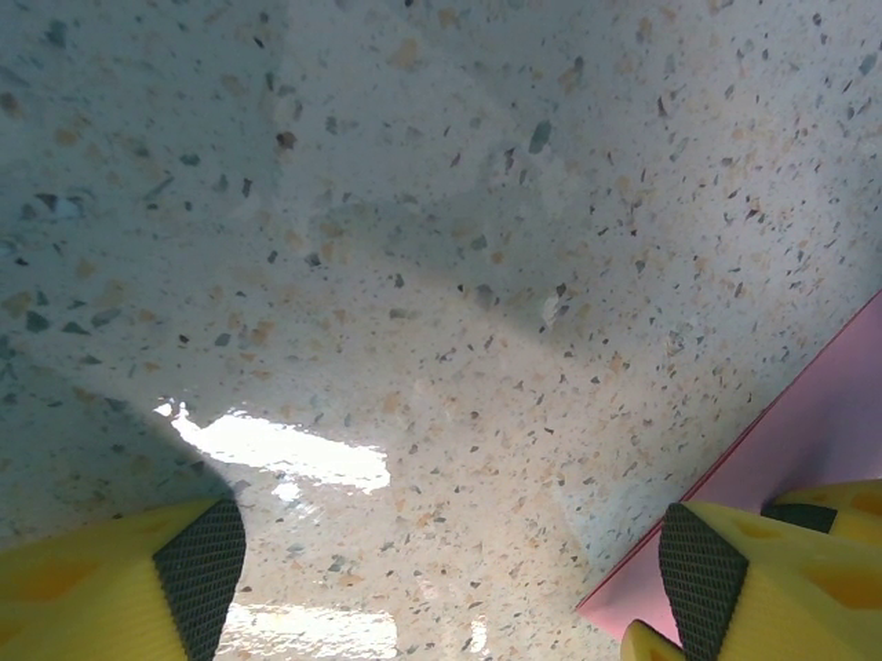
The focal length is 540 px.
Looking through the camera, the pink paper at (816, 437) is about 0.18 m away.
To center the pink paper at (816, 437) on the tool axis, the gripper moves 0.12 m right and 0.04 m down.
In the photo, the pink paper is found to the right of the gripper.
